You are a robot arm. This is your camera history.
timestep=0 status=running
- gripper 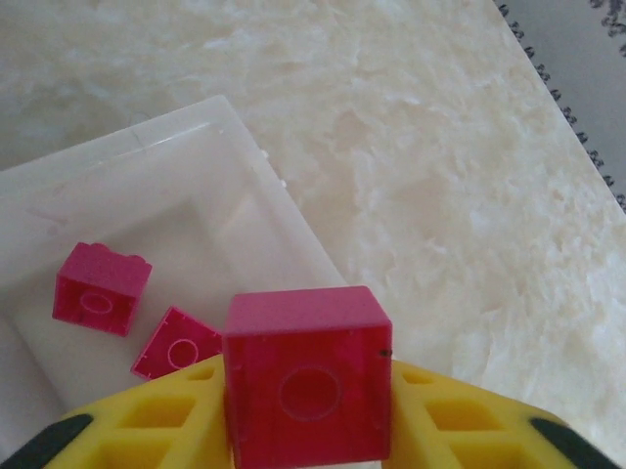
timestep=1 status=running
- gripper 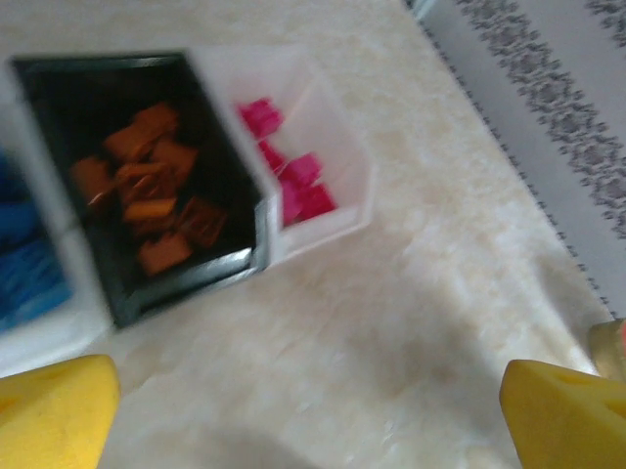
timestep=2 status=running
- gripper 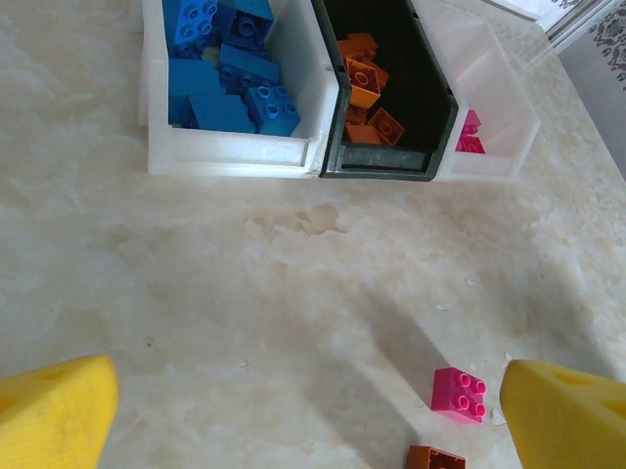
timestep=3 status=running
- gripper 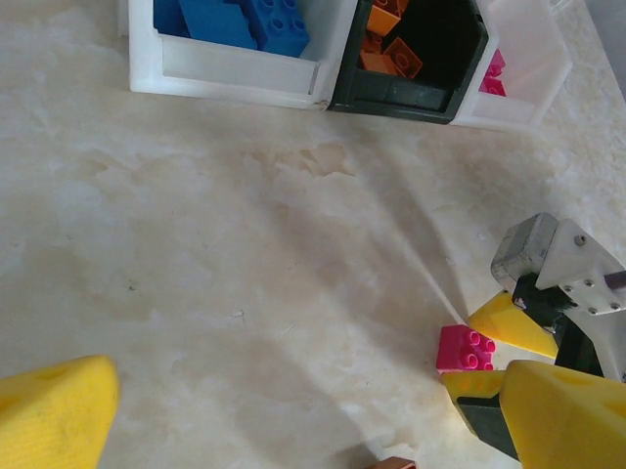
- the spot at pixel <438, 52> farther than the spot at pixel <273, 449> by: 105 millimeters.
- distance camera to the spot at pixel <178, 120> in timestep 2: 273 millimeters.
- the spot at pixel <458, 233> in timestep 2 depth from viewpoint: 379 millimeters.
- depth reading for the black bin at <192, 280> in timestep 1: 271 millimeters.
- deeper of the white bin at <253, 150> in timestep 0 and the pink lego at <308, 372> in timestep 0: The white bin.
